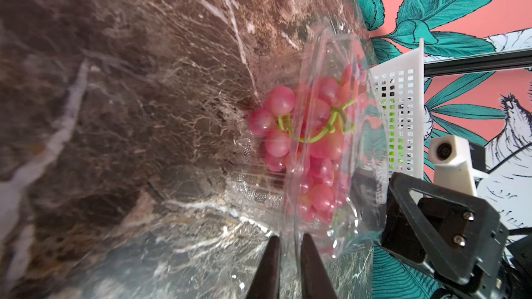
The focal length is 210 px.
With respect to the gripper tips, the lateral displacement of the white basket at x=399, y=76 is 18.5 cm to the right.
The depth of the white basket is 34.4 cm.
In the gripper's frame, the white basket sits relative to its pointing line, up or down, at 0.6 cm up.
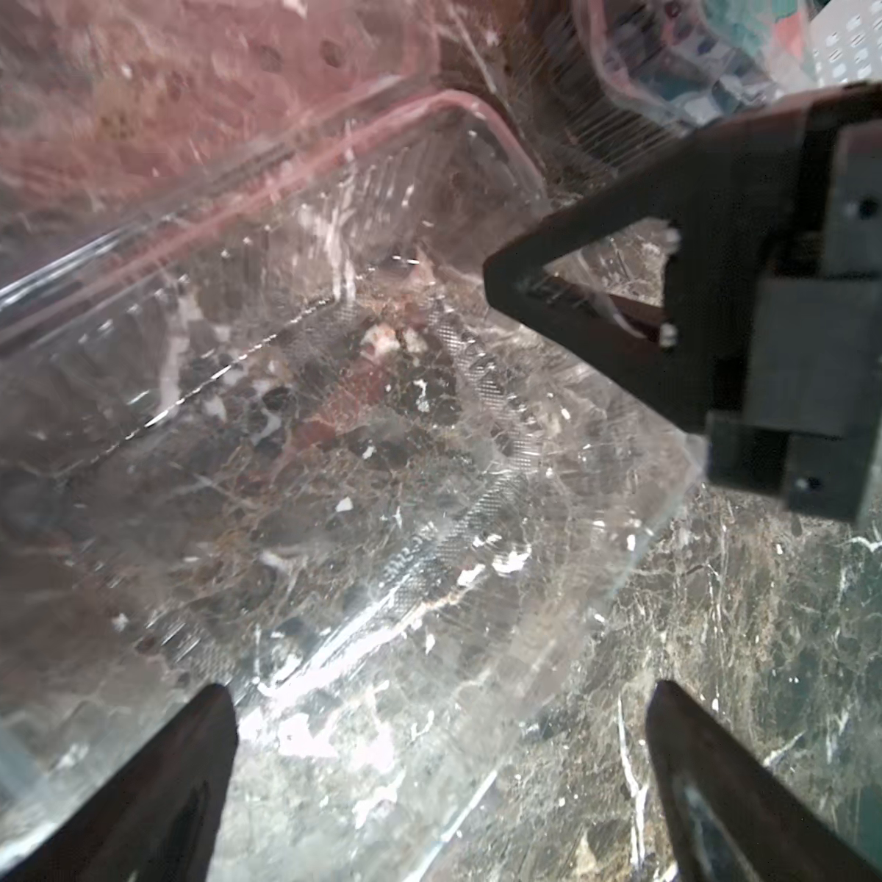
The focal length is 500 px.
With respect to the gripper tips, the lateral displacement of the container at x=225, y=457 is 6.6 cm to the left.
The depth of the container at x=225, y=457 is 15.5 cm.
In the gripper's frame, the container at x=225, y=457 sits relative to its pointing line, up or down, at 1.0 cm up.
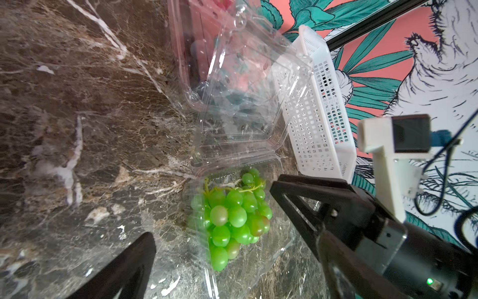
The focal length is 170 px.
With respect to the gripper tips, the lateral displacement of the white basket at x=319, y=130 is 18.2 cm to the right.
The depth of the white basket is 35.9 cm.
